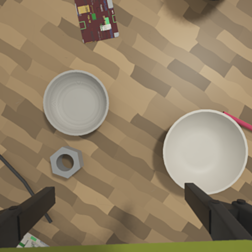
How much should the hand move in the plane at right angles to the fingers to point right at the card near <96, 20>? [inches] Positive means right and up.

(-1.6, +8.2)

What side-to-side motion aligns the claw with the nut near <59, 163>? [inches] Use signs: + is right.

-3.7

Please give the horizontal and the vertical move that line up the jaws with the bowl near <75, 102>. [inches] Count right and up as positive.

(-2.8, +3.4)

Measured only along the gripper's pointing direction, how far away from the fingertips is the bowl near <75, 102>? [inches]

4.9

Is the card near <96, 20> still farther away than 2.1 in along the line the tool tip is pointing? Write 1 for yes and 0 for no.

1

